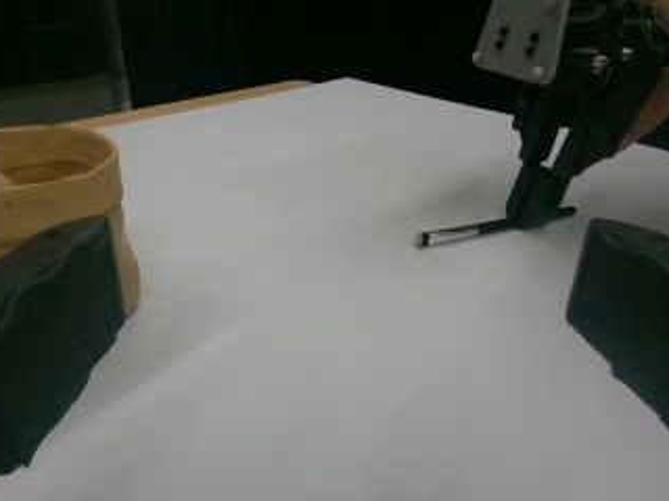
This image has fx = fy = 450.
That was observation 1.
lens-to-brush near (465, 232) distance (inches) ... 12
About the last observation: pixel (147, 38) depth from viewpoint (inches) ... 80
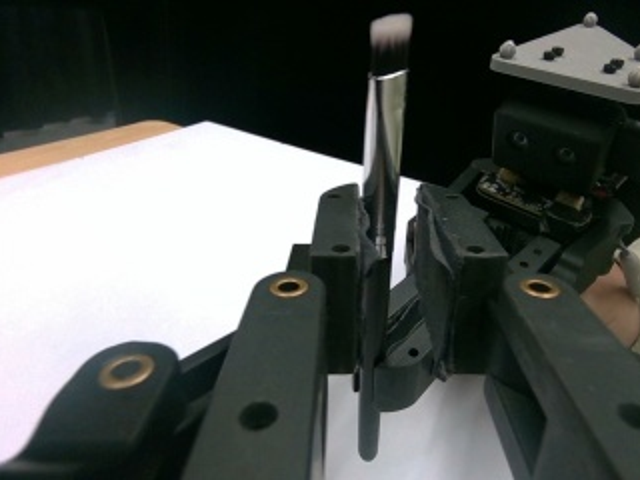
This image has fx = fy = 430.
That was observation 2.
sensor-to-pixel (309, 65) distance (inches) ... 41
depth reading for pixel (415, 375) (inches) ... 5
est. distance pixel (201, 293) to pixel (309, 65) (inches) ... 35
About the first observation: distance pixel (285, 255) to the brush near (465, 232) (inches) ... 5
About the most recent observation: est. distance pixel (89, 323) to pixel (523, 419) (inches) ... 10
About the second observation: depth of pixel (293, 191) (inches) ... 19
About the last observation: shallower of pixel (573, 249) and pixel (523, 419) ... pixel (523, 419)
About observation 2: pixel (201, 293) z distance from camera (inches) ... 12
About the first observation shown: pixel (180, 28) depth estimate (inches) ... 84
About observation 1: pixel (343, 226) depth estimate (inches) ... 12
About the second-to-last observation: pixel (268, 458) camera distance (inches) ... 6
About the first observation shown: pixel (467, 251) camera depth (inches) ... 11
